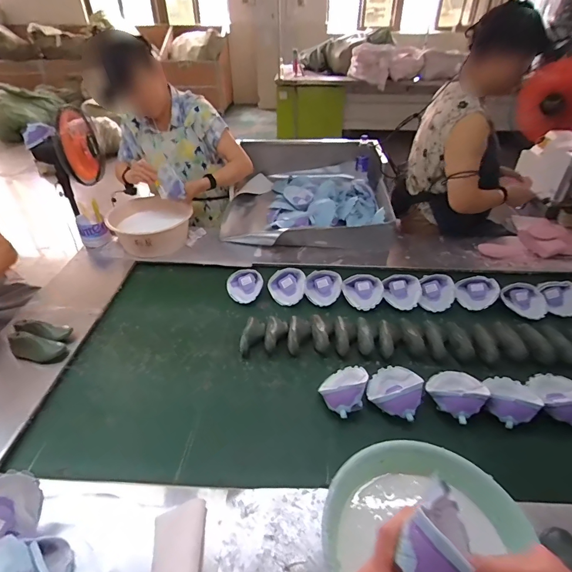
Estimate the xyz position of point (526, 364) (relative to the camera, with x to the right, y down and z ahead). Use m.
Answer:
(0.634, 0.208, 0.977)

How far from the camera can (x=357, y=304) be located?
1.167 metres

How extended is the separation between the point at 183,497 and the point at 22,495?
0.267 meters

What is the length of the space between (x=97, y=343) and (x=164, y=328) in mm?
181

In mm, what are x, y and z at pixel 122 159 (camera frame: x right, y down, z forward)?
(-665, -515, 1509)

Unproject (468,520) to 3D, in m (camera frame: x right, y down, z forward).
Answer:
(0.360, 0.460, 0.729)

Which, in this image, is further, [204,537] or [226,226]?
[226,226]

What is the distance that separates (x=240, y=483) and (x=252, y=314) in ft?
1.719

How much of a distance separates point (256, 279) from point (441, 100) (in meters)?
0.887

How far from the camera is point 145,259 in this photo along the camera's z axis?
4.395ft

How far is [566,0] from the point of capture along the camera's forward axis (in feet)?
6.490

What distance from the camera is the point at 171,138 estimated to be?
143.1 cm

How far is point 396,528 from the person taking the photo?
333 mm

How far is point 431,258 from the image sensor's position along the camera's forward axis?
4.616 feet

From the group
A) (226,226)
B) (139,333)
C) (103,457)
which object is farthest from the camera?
(226,226)

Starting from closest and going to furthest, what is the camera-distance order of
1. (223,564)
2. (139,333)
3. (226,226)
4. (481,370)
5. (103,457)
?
(223,564) → (103,457) → (481,370) → (139,333) → (226,226)

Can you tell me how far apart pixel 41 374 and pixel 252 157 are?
1578 mm

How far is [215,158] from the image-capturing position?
150.1 cm

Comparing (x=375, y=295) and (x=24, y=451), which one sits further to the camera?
(x=375, y=295)

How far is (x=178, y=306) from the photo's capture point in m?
1.182

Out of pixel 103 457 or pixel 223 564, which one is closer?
pixel 223 564

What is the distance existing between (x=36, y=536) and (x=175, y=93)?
53.43 inches

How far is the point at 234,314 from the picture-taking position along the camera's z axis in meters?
1.166
